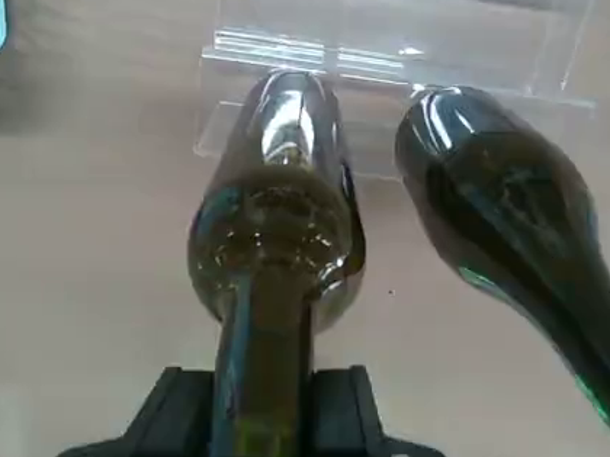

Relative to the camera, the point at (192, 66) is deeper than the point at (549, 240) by twenty-nine centimetres.
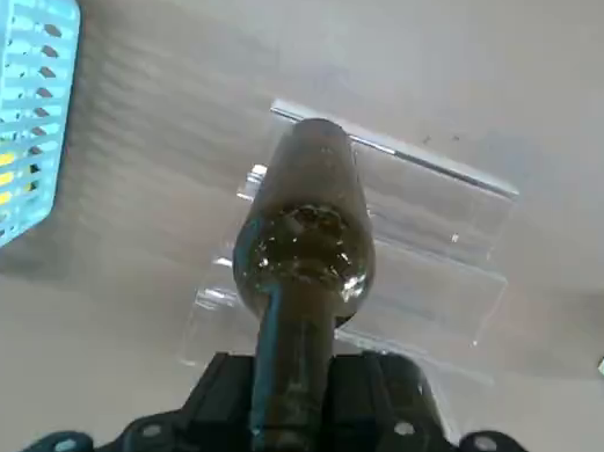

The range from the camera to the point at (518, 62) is forty-seven centimetres.
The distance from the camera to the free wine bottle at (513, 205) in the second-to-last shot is twenty-six centimetres.
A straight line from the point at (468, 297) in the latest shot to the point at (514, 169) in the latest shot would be sixteen centimetres long.
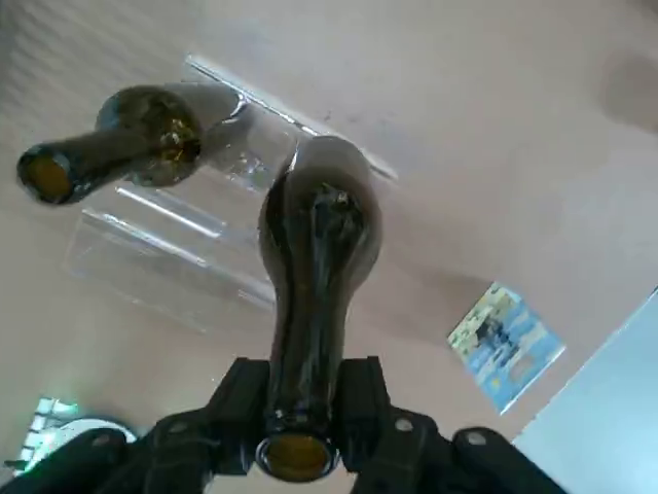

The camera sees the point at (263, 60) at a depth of forty-eight centimetres.
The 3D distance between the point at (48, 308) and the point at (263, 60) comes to forty-seven centimetres.
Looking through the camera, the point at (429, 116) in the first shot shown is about thirty-seven centimetres away.
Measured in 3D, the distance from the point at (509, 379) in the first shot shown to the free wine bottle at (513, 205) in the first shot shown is fifty-one centimetres.
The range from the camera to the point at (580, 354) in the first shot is twenty centimetres.
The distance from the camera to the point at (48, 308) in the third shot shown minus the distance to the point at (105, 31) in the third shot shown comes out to twelve centimetres.
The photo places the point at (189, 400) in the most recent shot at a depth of sixty-six centimetres.
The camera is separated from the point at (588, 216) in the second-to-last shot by fifty-one centimetres.
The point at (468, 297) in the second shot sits fifty-five centimetres from the camera.
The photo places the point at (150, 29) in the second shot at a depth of forty-seven centimetres.
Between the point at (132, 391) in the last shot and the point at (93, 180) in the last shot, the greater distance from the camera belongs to the point at (132, 391) in the last shot.
